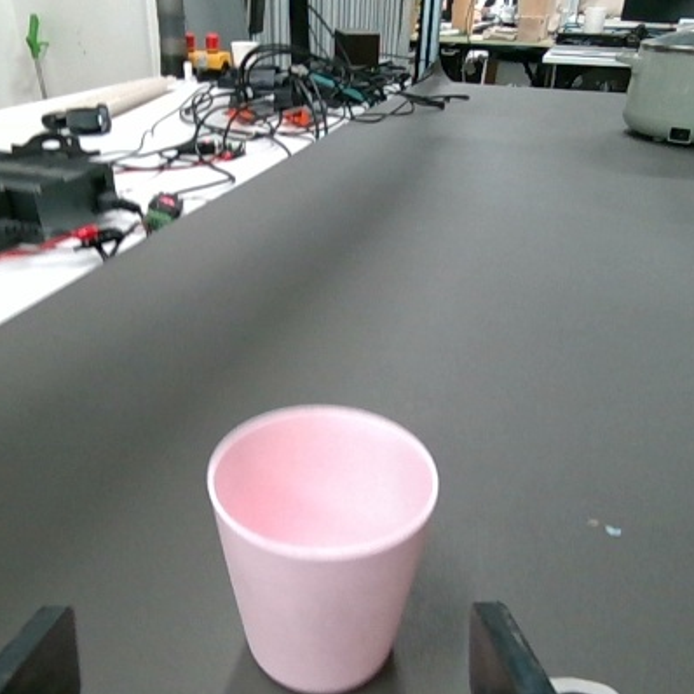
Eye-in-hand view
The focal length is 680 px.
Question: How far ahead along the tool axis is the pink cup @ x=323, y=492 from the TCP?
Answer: 9.8cm

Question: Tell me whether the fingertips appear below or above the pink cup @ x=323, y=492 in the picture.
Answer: below

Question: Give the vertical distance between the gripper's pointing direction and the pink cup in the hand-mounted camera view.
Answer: 1.6cm up

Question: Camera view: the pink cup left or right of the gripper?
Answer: right

